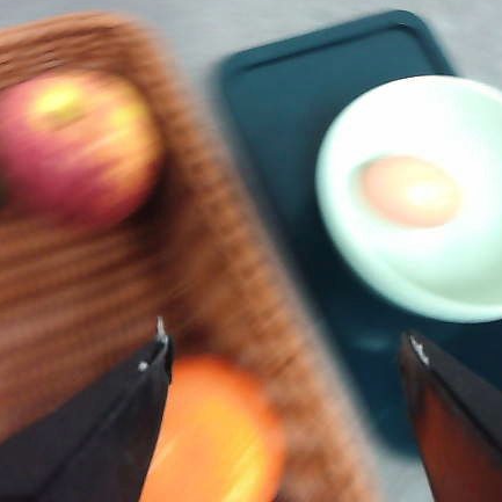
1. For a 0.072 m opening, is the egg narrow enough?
yes
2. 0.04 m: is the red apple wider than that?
yes
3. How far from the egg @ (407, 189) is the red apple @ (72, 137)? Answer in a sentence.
I get 0.191 m.
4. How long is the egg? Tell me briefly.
About 0.067 m, I think.
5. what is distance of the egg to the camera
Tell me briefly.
Somewhere near 0.323 m.
